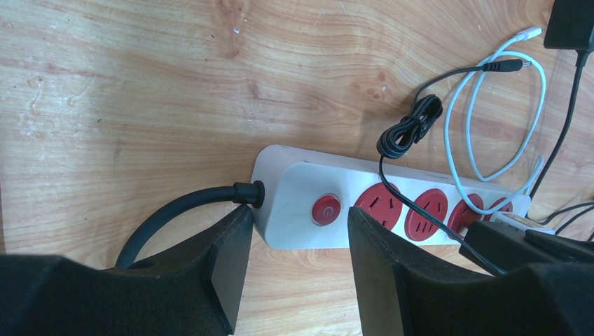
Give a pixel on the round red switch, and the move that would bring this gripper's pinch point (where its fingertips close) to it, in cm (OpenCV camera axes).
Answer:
(326,208), offset (1.2, 0.0, -0.1)

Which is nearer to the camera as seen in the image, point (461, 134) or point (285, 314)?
point (285, 314)

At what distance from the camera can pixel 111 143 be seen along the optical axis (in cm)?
12.4

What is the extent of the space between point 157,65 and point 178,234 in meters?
0.08

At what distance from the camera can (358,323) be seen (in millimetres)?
252

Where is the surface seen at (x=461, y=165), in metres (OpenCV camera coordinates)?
(0.130, -0.004, 0.244)

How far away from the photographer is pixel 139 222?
140 millimetres

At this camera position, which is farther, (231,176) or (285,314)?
(285,314)

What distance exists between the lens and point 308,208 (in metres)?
0.14

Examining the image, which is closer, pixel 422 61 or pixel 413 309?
pixel 413 309

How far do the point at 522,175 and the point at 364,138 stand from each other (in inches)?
8.48

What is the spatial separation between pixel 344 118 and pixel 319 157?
3.5cm

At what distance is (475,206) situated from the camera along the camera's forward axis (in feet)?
0.69

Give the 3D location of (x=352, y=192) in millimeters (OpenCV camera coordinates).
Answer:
(26, 11, 155)

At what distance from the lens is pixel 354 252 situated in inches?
5.00

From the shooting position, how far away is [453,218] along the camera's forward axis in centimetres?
20.6

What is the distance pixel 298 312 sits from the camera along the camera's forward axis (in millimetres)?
213

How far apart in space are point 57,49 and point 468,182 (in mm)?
247
